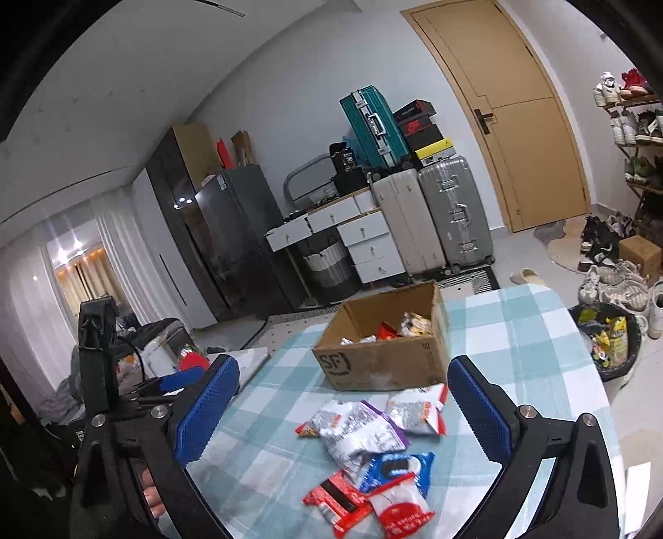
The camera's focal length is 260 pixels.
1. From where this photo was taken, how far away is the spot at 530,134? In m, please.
about 1.36 meters
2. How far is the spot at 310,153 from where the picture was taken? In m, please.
about 2.05 meters
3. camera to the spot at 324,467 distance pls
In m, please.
about 0.28 meters
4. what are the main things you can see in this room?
snack packets, cardboard box, table, suitcases, drawers, shoes, door
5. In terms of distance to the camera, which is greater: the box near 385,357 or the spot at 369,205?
the spot at 369,205
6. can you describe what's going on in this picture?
a gripper with two blue-padded fingers is held over a table with a checked cloth, where several snack packets lie in front of an open cardboard box. behind it is a lived-in room with suitcases, a white set of drawers, a tall dark cabinet and a closed wooden door. shoes are on a rack and on the floor at the right, and there's a curtained window on the left.
